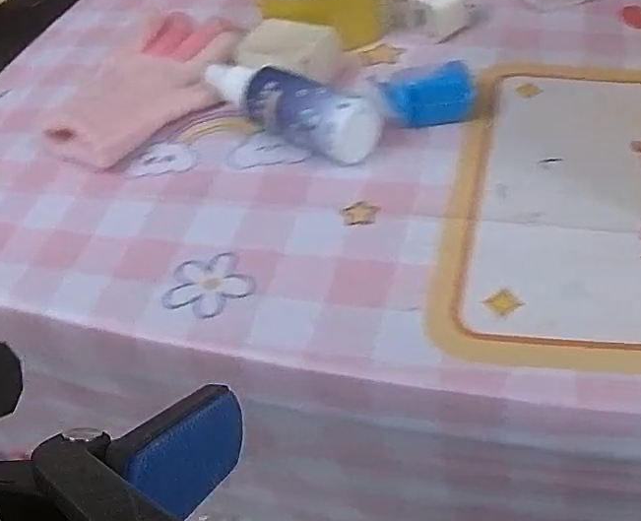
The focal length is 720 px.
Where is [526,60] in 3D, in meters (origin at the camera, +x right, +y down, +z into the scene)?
(0.119, -0.118, 0.409)

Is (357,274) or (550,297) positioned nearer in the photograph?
(550,297)

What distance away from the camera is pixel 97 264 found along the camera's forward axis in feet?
1.128

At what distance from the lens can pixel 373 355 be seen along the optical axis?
0.282 meters

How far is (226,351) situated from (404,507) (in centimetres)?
11.1

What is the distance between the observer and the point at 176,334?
306mm

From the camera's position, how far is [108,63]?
449mm

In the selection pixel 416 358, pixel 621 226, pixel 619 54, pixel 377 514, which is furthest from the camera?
pixel 619 54

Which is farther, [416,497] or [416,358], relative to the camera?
[416,497]

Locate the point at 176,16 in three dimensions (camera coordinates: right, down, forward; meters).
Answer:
(-0.101, -0.161, 0.472)

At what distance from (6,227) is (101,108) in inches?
3.51

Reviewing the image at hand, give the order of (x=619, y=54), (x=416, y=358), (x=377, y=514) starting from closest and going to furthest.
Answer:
(x=416, y=358), (x=377, y=514), (x=619, y=54)

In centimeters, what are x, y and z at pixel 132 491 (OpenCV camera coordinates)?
(-2.2, 2.6, 8.0)

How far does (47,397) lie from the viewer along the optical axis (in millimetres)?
372

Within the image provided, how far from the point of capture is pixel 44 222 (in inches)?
14.71

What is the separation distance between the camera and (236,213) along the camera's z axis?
0.353 metres

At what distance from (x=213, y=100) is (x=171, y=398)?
0.179 meters

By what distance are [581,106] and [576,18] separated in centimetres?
10.2

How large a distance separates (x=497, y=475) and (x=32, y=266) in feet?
0.787

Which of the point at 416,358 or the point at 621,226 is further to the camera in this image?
the point at 621,226

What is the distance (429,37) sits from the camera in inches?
17.33

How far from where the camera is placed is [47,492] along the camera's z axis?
0.270 feet

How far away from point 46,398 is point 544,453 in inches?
10.05
